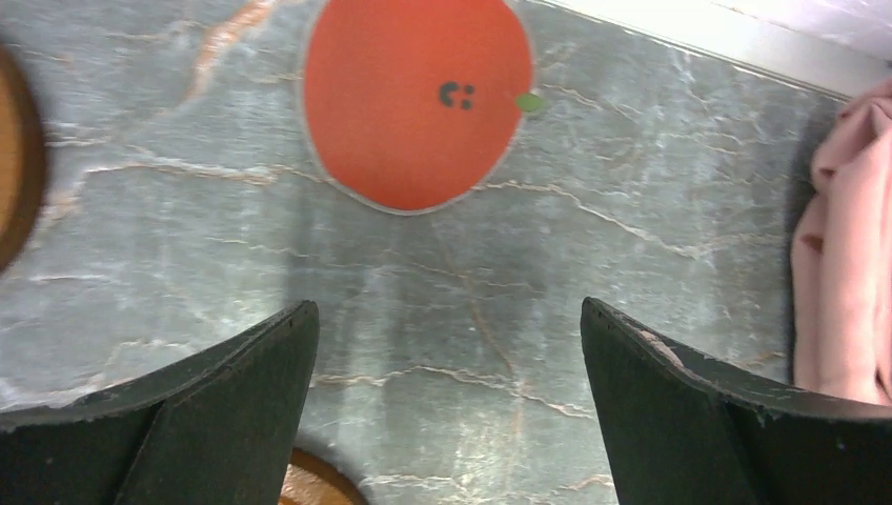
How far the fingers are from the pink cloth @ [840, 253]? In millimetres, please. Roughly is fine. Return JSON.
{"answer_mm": 128}
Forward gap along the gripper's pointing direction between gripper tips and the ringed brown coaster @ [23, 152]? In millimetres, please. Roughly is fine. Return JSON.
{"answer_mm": 28}
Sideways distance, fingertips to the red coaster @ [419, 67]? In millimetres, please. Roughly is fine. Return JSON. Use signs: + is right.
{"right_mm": -9}
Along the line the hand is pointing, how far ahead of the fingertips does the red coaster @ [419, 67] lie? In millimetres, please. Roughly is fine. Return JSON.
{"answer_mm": 68}
